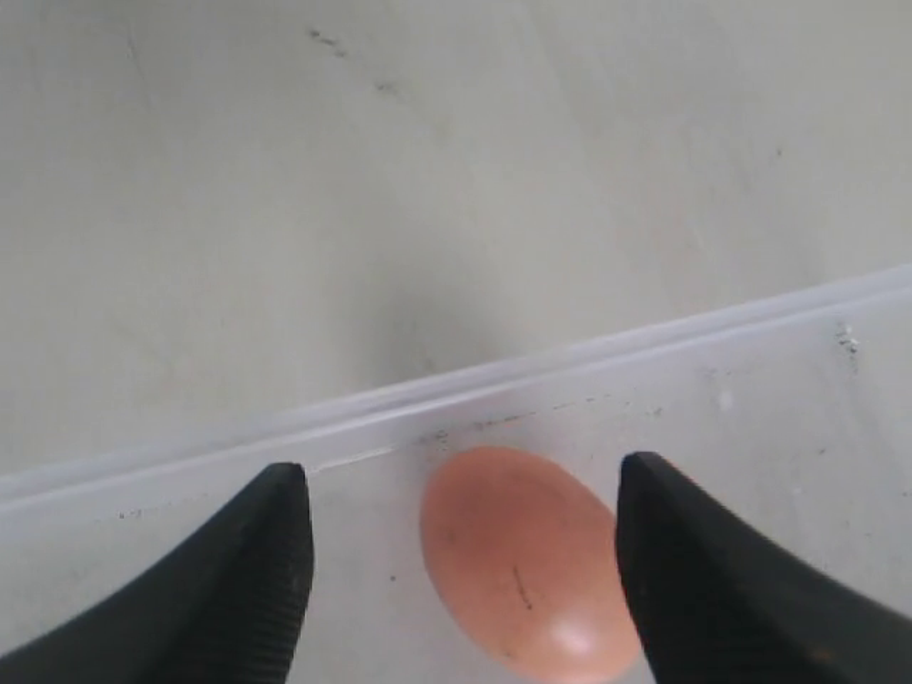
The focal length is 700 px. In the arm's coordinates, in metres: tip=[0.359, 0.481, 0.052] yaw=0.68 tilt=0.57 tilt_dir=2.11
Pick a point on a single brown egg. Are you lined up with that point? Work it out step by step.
Single brown egg: pixel (525, 562)
Spot straight below the gripper: (442, 500)
Gap right in the picture ≈ 0.016 m
Gap up in the picture ≈ -0.012 m
Picture right, in the arm's axes = (cos(yaw), sin(yaw)) = (cos(0.68), sin(0.68)) = (0.778, 0.629)
Picture up, in the arm's axes = (-sin(yaw), cos(yaw)) = (-0.629, 0.778)
Move = gap right × picture right + gap up × picture up = 0.016 × (0.778, 0.629) + (-0.012) × (-0.629, 0.778) = (0.020, 0.001) m
Goal = tip + move = (0.359, 0.481) + (0.020, 0.001) = (0.379, 0.482) m
Distance to move = √(0.020² + 0.001²) = 0.02002 m
Lined up (within 0.02 m)? 0.02002 ≥ 0.02, so no
